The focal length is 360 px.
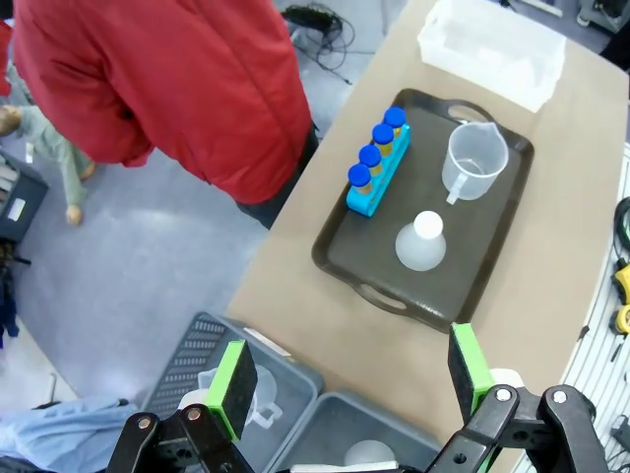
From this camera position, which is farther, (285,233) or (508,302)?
(285,233)

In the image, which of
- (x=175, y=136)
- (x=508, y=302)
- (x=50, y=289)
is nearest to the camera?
(x=508, y=302)

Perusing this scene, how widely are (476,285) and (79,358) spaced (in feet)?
6.966

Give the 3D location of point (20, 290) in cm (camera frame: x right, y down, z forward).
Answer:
(-217.2, 35.0, 194.5)

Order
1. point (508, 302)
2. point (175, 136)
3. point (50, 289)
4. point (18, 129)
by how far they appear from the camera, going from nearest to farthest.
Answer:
point (508, 302) → point (175, 136) → point (18, 129) → point (50, 289)

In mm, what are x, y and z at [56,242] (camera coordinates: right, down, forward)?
(-1746, 4, 1946)

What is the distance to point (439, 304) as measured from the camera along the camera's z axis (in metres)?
0.565

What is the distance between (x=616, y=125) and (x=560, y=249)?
1.161 feet

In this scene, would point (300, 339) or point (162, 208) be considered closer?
point (300, 339)

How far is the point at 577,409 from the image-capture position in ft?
0.235

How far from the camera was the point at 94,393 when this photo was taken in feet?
5.371

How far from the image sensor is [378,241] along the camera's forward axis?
0.609 metres

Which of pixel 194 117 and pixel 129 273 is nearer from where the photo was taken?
pixel 194 117

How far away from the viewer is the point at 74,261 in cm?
186.9

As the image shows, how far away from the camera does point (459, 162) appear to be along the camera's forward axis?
0.611 m

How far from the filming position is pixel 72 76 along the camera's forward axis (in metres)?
0.392

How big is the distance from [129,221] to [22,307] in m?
1.203

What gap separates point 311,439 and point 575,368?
22.61 inches

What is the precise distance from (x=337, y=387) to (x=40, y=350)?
2.278 meters

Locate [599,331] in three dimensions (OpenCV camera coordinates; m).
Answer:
(0.629, 0.199, 0.602)

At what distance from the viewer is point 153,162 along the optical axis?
6.264ft

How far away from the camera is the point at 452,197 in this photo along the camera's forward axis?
21.74 inches

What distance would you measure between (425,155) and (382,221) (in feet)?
0.498
